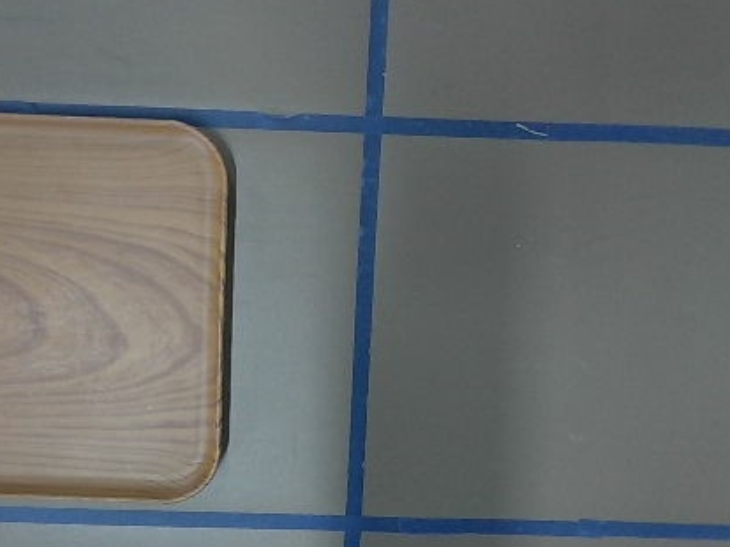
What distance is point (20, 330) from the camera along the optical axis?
0.467 m

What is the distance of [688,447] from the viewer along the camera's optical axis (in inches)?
19.96

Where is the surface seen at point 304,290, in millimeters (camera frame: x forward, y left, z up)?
(478, 36, -10)

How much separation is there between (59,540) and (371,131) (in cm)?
31.0

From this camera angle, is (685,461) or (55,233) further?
(685,461)

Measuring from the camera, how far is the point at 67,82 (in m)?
0.453

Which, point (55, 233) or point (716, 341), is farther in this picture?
point (716, 341)

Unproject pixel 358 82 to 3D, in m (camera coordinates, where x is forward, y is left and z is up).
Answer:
(0.465, 0.004, 0.108)

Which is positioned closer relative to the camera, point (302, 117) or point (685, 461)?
point (302, 117)

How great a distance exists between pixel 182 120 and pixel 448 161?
6.04 inches

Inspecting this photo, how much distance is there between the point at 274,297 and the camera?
477mm

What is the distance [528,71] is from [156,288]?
0.246m

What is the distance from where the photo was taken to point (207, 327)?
474 millimetres

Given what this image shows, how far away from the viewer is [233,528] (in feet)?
1.621

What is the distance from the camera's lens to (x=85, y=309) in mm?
468

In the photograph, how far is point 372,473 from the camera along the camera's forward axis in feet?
1.627

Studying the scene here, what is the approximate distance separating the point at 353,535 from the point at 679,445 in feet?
0.676

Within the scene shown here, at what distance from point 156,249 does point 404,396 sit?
17.0 centimetres

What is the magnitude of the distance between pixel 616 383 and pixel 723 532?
0.119 meters

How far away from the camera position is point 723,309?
497 millimetres

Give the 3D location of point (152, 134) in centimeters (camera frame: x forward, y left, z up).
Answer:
(45.8, 12.0, 7.8)
